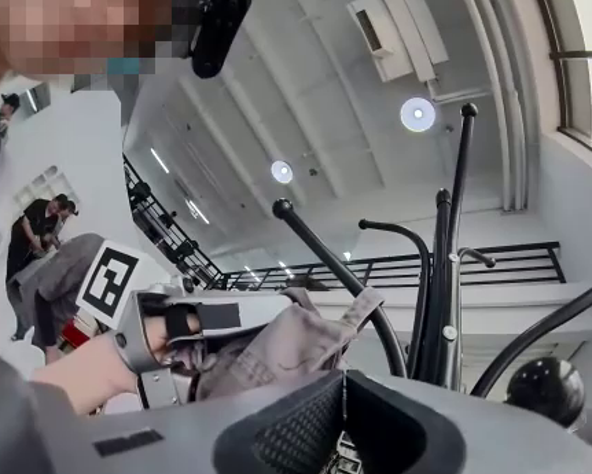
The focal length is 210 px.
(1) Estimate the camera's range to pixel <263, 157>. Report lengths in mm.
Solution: Somewhere near 5903 mm.
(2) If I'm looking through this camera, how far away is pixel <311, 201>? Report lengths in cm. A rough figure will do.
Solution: Roughly 610 cm.
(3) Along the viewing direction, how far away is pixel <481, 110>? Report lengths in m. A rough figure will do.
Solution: Approximately 2.24 m.
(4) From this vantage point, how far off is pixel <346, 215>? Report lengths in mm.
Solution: I'd estimate 4849 mm.
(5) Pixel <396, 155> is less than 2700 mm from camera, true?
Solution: No.
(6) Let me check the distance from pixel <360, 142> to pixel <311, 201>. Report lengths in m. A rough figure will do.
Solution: Estimated: 2.28 m.
